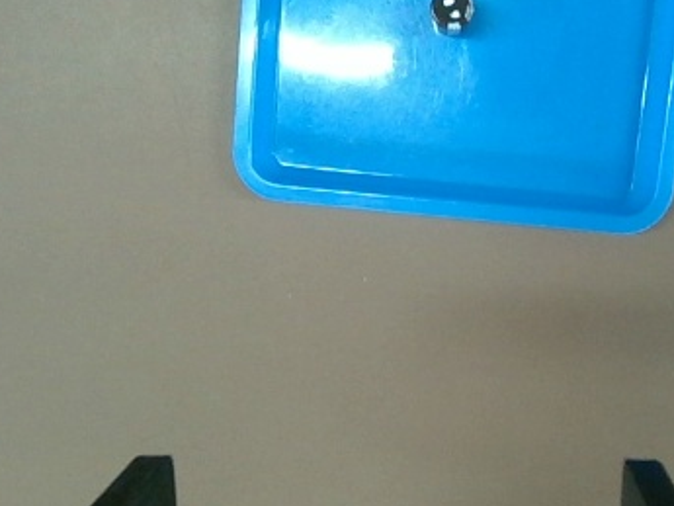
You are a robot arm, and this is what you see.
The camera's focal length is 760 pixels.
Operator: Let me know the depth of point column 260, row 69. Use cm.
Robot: approx. 57.5 centimeters
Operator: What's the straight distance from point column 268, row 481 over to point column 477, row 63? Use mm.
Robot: approx. 385 millimeters
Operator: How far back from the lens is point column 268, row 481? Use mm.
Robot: approx. 658 millimeters
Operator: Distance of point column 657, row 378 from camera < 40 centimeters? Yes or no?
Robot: no
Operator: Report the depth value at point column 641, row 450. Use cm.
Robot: approx. 60.9 centimeters
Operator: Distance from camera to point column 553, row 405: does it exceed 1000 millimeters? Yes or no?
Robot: no
